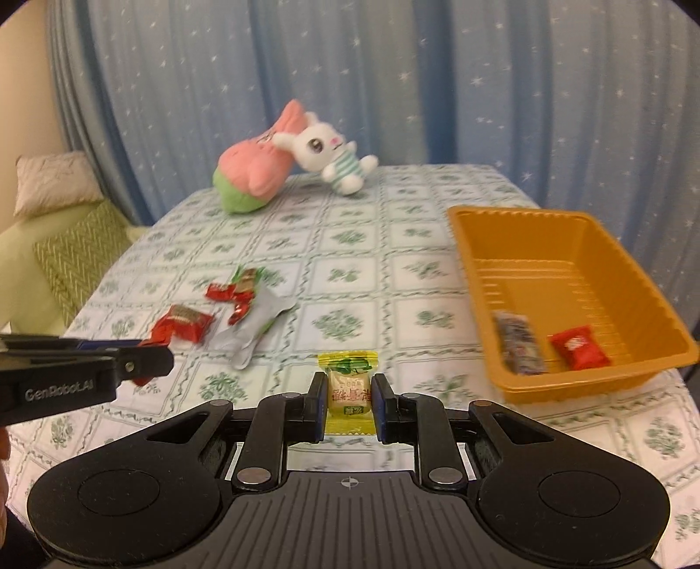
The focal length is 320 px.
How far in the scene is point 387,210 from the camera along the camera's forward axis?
51.8 cm

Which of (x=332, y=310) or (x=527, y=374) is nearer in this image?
(x=527, y=374)

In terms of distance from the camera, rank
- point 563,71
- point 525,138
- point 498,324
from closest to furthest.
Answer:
point 498,324, point 563,71, point 525,138

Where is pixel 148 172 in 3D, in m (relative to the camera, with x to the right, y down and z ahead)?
(-0.824, -0.536, 1.083)

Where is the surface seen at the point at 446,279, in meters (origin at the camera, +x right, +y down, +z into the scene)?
(0.112, -0.027, 0.368)

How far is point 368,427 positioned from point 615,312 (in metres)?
0.321

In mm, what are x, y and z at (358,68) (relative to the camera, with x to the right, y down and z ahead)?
(23, -601, 683)

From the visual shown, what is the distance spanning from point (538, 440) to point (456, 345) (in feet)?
0.745

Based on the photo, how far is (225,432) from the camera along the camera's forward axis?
79 mm

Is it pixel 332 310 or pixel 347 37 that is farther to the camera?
pixel 347 37

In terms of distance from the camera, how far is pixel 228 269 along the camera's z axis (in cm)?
44.0

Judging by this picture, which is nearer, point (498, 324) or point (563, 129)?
point (498, 324)

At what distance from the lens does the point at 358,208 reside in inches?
21.22

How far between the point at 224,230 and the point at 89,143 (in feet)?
3.843

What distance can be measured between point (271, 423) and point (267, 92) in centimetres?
101.4

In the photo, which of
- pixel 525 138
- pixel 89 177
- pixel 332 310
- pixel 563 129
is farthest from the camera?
pixel 89 177

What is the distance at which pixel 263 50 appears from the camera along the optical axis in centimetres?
72.6

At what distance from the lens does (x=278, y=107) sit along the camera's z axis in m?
0.843

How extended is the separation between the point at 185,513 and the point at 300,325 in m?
0.294

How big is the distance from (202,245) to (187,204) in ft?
0.931

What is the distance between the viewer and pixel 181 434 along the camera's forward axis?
74mm

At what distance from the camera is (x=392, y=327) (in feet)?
1.044

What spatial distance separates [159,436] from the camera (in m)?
0.068
